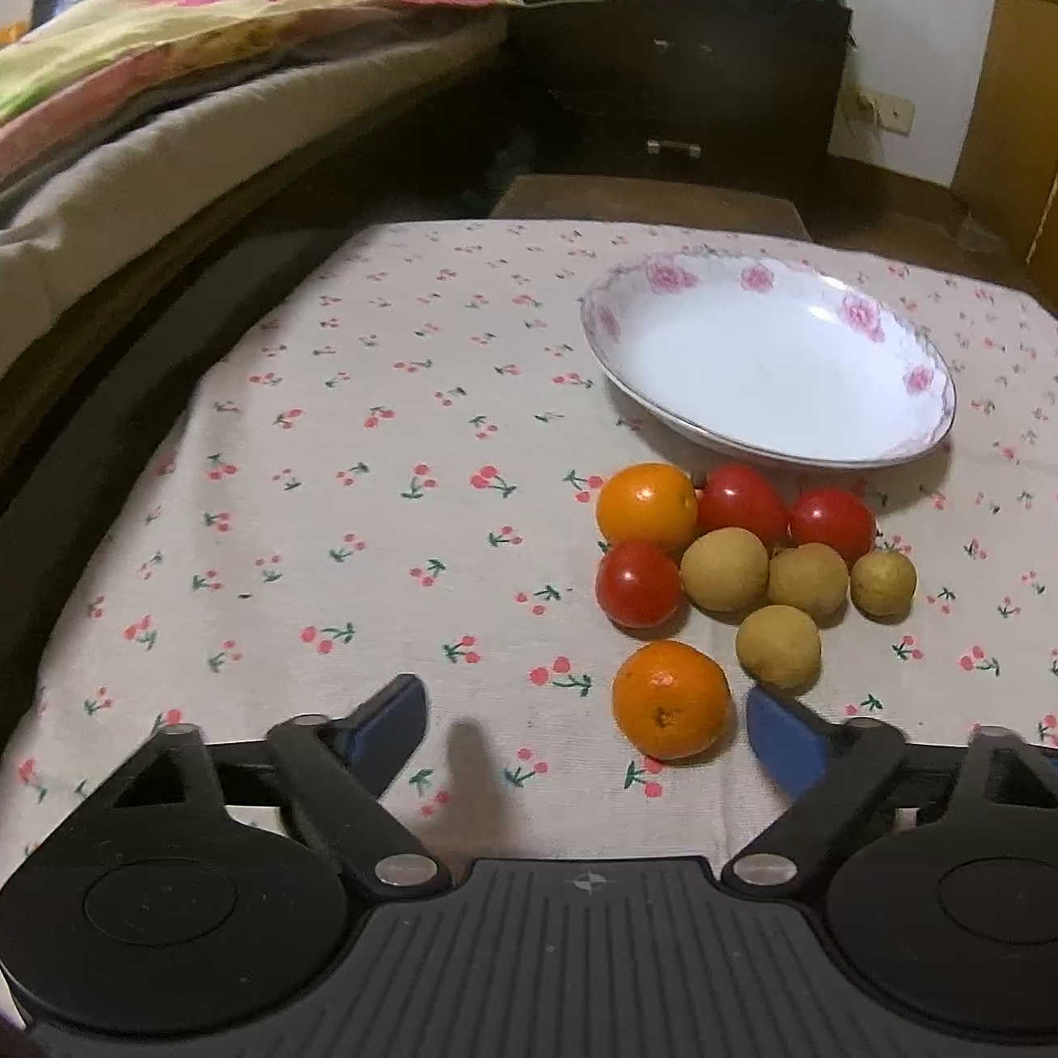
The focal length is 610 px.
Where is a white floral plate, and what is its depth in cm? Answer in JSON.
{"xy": [764, 358], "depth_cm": 29.8}
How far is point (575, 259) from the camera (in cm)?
37.8
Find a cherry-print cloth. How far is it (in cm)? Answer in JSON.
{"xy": [367, 501], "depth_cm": 23.3}
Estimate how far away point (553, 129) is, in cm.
89.5
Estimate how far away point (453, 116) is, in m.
0.607
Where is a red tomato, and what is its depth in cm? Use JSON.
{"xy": [638, 582], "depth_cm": 19.2}
